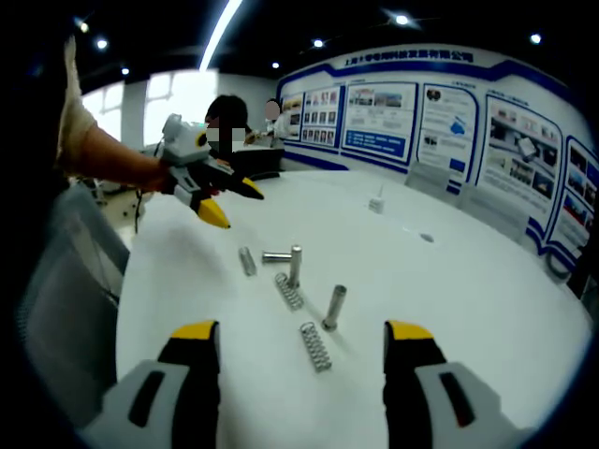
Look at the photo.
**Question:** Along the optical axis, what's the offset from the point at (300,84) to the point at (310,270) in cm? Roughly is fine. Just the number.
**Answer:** -294

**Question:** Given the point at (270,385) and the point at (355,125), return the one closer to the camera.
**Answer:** point at (270,385)

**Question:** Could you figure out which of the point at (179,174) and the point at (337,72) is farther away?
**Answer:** point at (337,72)

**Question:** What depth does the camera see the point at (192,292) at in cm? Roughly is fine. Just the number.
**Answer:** 21

